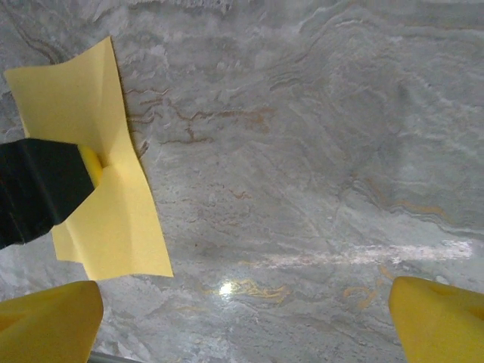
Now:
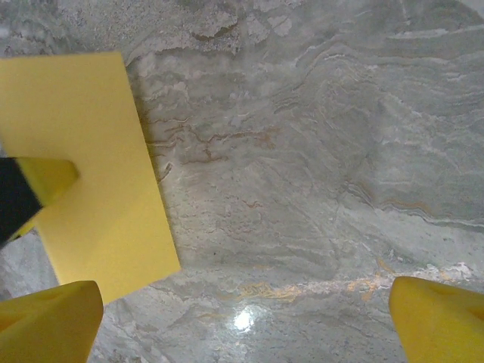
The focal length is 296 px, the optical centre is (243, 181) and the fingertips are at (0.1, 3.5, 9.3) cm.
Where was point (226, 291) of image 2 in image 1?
[208, 285]
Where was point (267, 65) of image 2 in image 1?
[264, 29]
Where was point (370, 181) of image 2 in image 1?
[379, 178]
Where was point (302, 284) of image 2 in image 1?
[292, 285]
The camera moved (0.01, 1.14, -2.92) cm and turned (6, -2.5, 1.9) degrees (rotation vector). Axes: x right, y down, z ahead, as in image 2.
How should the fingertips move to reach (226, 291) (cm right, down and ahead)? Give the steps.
Same point in image 1: (208, 285)
Lens distortion: small
Corrected for the turn = (208, 285) rotated by (-6, 2.5, -1.9) degrees = (224, 322)
Parallax in y = 322 - 291 = 31 px
Pixels from centre = 322 - 181 = 141 px
Depth = (focal length * move down - pixels from centre * move ahead) / parallax = (296 * 1.14 - 141 * (-2.92)) / 31 = (337.44 - (-411.72)) / 31 = 749.16 / 31 = 24.2 cm
Right of the camera = (x - centre x) * depth / focal length = (226 - 243) * 24.2 / 296 = -1.4 cm
Down from the camera = (y - centre y) * depth / focal length = (291 - 181) * 24.2 / 296 = 9.0 cm
Offset = (right, down, depth) - fingertips = (-1.4, 9.0, 24.2) - (0.1, 3.5, 9.3) = (-1.5, 5.5, 14.9) cm
Would the fingertips close on that exact spot? no
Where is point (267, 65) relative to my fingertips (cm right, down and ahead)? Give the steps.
Same point in image 1: (264, 29)
Lens distortion: small
Corrected for the turn = (264, 29) rotated by (-6, 2.5, -1.9) degrees = (271, 65)
Parallax in x = 271 - 267 = 4 px, too small to triangulate
Depth by eye ≈ 19.2 cm
Right of the camera = (x - centre x) * depth / focal length = (267 - 243) * 19.2 / 296 = 1.6 cm
Down from the camera = (y - centre y) * depth / focal length = (65 - 181) * 19.2 / 296 = -7.5 cm
Offset = (right, down, depth) - fingertips = (1.6, -7.5, 19.2) - (0.1, 3.5, 9.3) = (1.5, -11.0, 9.9) cm
Would the fingertips close on that exact spot? no
